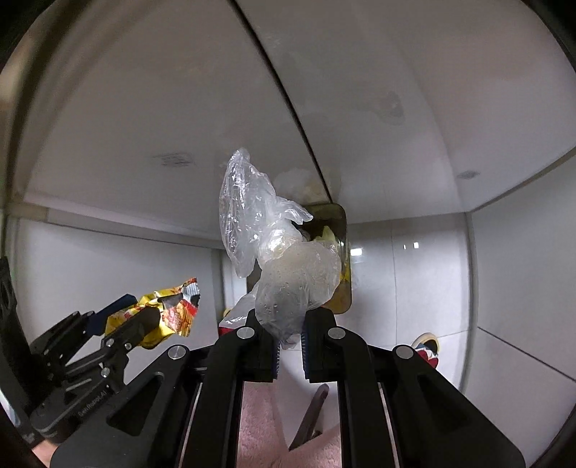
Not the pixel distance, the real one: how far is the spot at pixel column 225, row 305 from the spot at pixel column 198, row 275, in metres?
I get 0.211 m.
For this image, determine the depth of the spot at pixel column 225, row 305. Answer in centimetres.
Close to 81.7 cm.
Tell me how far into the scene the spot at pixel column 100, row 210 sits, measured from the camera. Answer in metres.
I'd estimate 0.297 m.
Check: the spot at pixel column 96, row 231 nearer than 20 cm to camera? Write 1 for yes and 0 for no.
0
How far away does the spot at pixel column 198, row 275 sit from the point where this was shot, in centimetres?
66.9 cm from the camera.
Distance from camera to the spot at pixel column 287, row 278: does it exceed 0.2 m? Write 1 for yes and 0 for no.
0
